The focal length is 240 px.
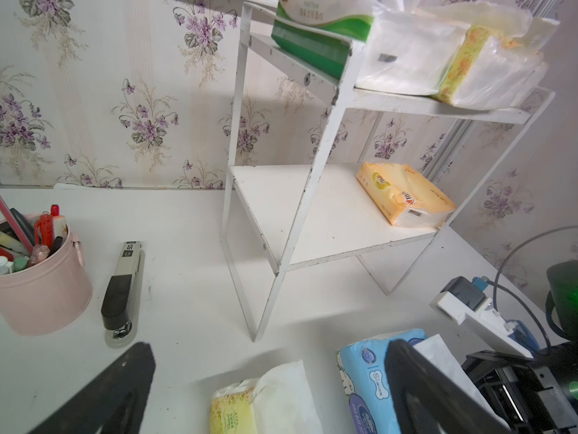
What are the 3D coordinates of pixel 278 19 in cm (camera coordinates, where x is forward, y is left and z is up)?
(20.3, 0.9, 15.6)

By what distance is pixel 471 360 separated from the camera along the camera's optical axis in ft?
1.039

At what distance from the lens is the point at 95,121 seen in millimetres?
442

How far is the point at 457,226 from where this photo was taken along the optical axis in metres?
0.839

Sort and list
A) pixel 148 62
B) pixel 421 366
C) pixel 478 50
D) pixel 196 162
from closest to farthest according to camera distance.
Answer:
pixel 421 366, pixel 478 50, pixel 148 62, pixel 196 162

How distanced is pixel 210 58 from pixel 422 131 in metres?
0.655

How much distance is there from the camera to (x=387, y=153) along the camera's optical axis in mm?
793

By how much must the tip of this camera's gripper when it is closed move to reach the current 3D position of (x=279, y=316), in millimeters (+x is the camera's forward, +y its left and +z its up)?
(306, 11, -103)

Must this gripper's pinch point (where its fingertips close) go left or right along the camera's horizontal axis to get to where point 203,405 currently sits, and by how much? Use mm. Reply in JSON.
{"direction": "left", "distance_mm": 97}

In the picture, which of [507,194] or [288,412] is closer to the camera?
[288,412]

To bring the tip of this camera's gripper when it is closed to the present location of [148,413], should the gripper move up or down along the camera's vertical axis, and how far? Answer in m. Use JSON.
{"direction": "down", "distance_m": 0.161}

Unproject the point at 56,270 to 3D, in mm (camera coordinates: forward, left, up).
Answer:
(261, 268, -58)

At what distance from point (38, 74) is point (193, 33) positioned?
0.265 metres

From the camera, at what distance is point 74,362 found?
11.02 inches

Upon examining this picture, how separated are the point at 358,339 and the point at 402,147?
0.608 m

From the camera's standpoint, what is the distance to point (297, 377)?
0.298m

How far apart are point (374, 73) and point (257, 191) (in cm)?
22.7

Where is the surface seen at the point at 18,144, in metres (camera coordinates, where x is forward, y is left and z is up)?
(0.414, 0.504, 0.126)

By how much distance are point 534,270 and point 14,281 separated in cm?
100.9

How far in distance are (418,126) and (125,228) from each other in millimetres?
821

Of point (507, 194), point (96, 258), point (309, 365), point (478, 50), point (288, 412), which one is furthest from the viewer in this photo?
point (507, 194)

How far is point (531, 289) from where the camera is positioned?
2.212 feet

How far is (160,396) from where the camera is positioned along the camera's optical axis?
28.3 centimetres

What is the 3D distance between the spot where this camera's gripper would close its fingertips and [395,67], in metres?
0.170

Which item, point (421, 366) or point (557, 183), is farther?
point (557, 183)

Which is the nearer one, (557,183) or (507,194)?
(557,183)

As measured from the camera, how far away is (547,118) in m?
0.643
